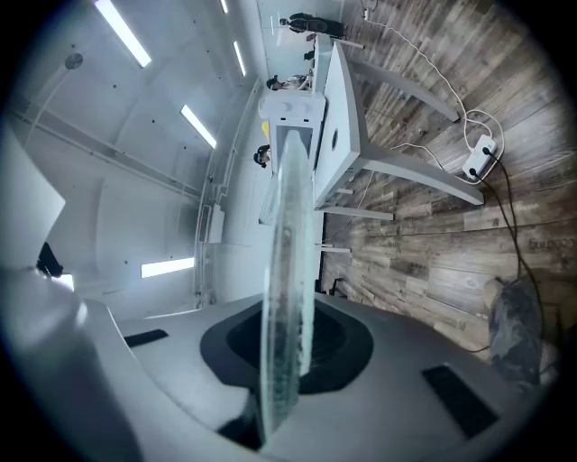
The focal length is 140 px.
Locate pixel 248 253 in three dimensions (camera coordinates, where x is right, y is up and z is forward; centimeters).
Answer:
(-116.0, -72.0, 359.1)

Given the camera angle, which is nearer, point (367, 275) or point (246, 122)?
point (367, 275)

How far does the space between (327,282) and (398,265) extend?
6.852 ft

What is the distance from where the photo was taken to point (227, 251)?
11.848 feet

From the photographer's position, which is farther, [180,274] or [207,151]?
[207,151]

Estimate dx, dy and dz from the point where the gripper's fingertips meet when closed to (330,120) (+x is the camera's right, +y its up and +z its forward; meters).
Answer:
(0.145, 0.423, 0.283)

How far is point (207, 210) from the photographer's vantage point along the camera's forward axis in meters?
2.95

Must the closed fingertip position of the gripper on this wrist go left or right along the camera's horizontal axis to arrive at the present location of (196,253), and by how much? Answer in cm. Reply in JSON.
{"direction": "left", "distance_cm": 214.9}

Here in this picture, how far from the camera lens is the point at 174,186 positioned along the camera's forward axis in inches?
87.91

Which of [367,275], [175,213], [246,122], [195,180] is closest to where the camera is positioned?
[367,275]

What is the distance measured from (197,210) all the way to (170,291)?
2038 millimetres

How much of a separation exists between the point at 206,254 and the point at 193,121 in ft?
10.29

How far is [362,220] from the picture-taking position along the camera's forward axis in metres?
1.54

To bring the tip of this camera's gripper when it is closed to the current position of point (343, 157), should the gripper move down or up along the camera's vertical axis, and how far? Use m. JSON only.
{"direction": "up", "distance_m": 0.199}

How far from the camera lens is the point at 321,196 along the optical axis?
0.55 m

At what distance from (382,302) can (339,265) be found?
1.23m

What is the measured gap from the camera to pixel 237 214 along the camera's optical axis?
365.3cm

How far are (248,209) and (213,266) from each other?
1967 millimetres

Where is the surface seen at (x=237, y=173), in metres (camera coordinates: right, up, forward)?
(-1.565, 1.573, 3.697)

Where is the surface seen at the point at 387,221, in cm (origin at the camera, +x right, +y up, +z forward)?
(86.4, 4.8, 106.1)

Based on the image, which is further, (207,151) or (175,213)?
(207,151)

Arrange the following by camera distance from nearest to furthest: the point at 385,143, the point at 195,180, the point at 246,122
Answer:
the point at 385,143 → the point at 195,180 → the point at 246,122

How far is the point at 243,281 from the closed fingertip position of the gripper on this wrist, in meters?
3.97

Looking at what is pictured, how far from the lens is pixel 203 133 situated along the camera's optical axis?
211.0 centimetres

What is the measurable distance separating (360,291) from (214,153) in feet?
13.10

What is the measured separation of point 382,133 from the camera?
3.486ft

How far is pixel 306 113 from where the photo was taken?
17.91 inches
